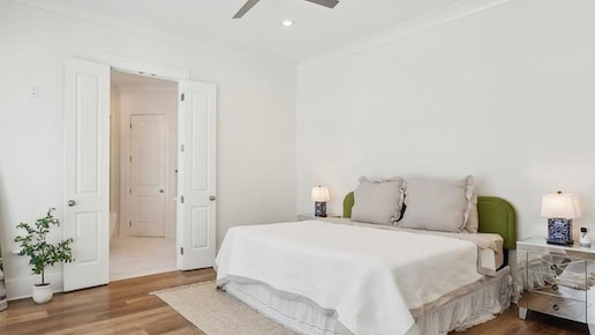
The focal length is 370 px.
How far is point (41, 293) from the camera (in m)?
3.305
